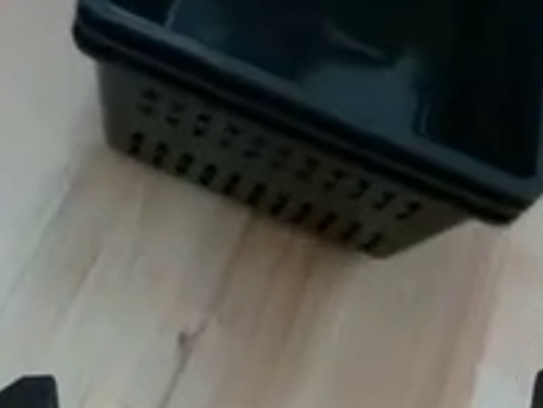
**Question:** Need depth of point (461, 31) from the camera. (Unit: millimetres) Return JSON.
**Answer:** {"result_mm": 291}

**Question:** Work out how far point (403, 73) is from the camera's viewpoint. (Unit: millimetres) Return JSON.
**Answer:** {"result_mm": 288}

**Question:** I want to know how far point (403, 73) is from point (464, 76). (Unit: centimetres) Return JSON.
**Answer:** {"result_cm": 2.2}

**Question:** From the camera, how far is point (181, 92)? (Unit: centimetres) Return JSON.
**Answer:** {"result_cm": 20.3}

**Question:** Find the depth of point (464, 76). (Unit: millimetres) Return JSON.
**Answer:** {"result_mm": 274}

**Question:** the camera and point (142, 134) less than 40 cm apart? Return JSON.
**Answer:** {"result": true}

